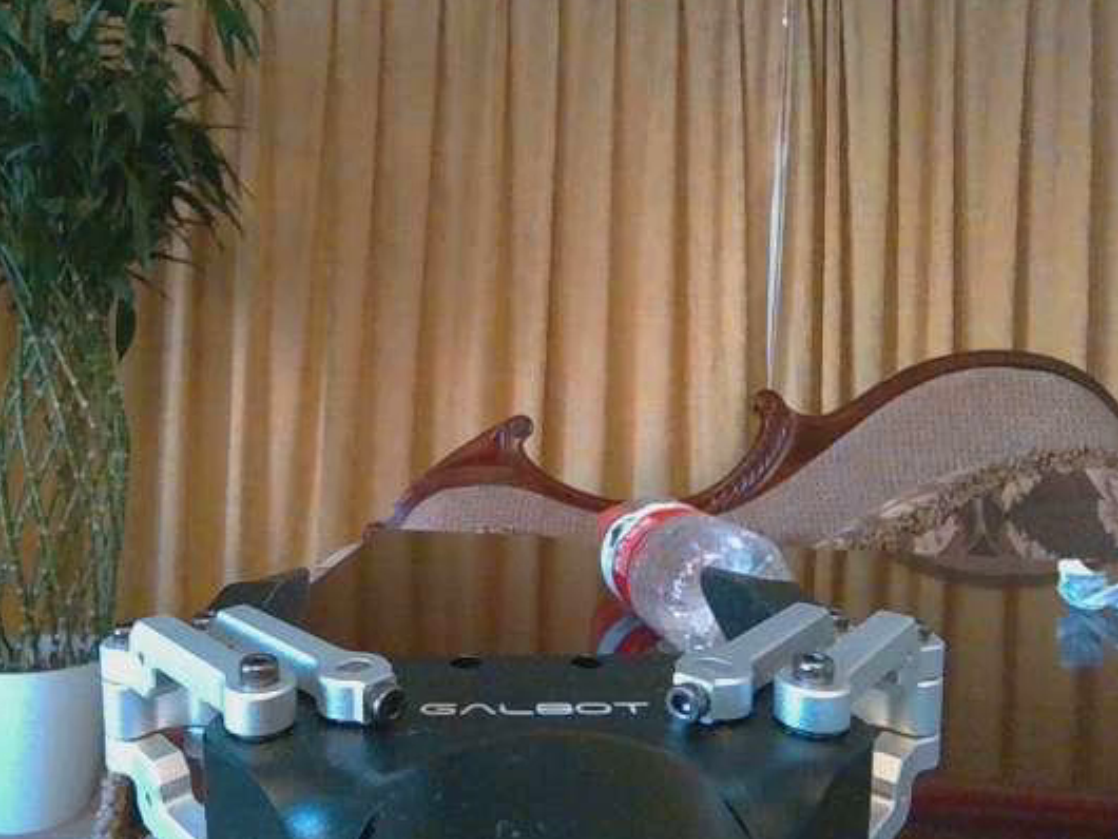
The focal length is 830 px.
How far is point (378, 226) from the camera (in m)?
2.438
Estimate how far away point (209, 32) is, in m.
2.465
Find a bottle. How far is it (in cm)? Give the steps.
Pixel: (661, 544)
Endpoints: (631, 610), (721, 520)
Apparent size = sqrt((721 - 631)**2 + (610 - 520)**2) = 127 px
Real size ~ 6.7 cm
Distance from the camera = focal length * real size / apparent size = 830 * 6.7 / 127 = 43.8 cm
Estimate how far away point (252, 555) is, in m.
2.419
